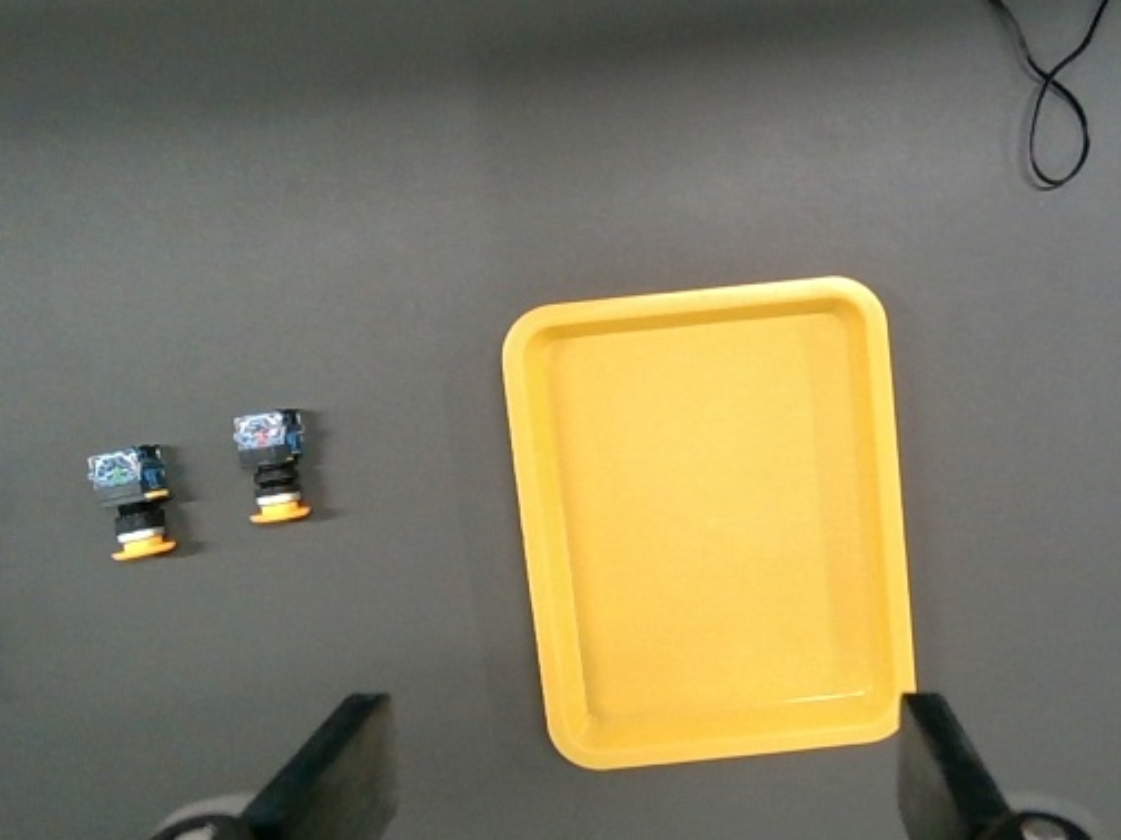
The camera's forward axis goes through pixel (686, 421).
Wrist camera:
Question: Where is the yellow-capped buttons located with respect to the camera? Answer as x, y, z in metres, with axes x right, y up, z backward.
Answer: [-0.396, -0.057, -0.607]

